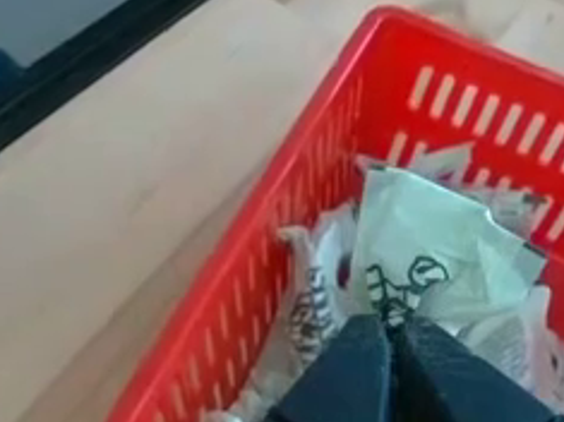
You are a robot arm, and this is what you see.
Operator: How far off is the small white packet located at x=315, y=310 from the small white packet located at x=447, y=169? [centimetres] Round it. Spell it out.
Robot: eight centimetres
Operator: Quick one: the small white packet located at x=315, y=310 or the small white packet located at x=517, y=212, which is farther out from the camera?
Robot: the small white packet located at x=517, y=212
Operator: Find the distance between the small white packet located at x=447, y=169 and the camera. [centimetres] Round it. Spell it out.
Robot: twenty-four centimetres
